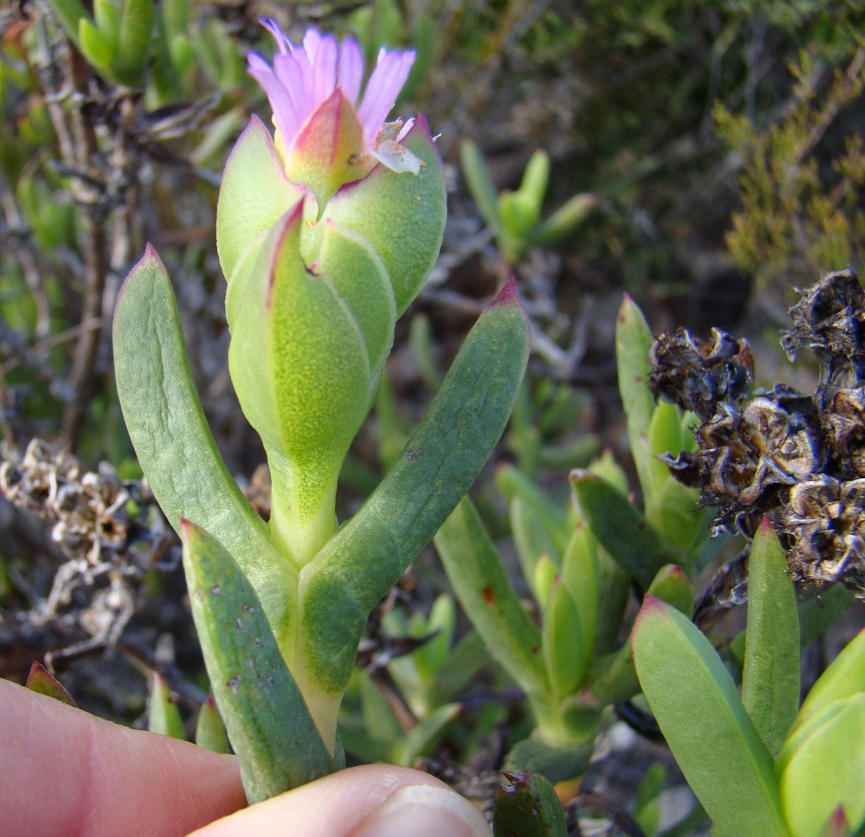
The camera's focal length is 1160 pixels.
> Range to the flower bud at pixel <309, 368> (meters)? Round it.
0.11 m
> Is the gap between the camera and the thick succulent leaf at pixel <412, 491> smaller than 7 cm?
nope
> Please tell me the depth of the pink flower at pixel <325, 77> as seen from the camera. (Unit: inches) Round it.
4 in
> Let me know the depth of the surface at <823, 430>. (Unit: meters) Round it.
0.12 m
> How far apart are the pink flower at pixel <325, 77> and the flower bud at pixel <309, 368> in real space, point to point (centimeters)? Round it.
3 cm
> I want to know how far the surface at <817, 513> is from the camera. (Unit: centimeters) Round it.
11 cm
